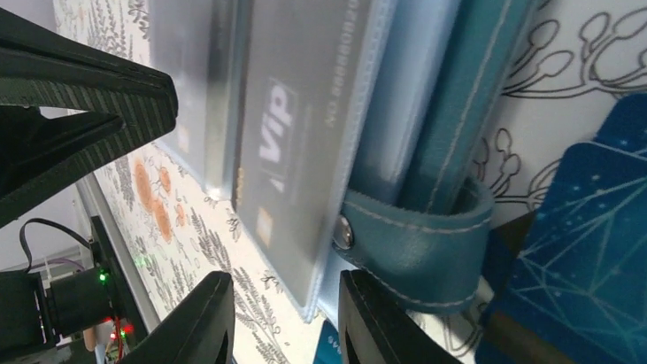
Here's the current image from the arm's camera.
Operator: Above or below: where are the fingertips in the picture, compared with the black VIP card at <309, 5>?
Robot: below
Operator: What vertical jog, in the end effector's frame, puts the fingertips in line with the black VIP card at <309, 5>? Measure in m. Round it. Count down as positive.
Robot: -0.07
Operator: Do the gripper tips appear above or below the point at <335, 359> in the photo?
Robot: above
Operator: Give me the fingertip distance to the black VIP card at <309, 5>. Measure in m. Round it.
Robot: 0.07
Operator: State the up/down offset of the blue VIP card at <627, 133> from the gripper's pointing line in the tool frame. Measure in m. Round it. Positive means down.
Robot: -0.05
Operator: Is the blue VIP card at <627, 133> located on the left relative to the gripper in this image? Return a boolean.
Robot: false
